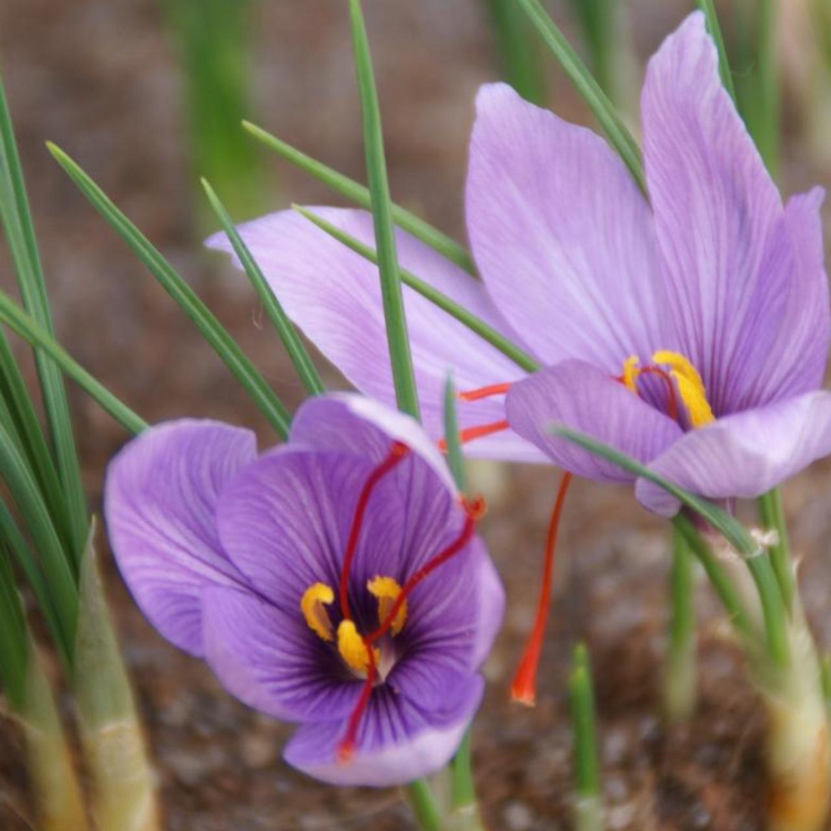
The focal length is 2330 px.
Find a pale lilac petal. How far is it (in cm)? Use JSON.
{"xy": [708, 208], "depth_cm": 24.6}
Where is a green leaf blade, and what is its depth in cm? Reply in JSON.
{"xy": [182, 297], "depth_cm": 25.2}
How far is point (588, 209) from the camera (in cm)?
25.8
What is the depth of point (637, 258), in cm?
26.0
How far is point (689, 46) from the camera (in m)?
0.24
